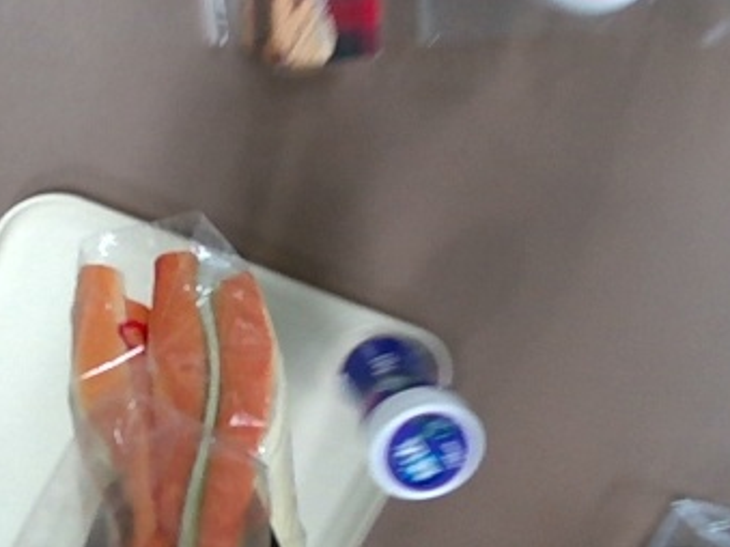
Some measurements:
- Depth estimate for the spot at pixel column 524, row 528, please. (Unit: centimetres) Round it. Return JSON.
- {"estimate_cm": 56}
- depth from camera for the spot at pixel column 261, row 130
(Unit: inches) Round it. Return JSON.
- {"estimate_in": 17}
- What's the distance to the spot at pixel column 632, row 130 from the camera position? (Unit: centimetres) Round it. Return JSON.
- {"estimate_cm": 47}
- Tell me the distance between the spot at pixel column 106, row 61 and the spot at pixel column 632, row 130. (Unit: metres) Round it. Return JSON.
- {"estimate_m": 0.28}
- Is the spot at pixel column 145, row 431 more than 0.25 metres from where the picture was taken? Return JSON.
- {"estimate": false}
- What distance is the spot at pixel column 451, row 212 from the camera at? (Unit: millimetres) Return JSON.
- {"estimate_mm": 465}
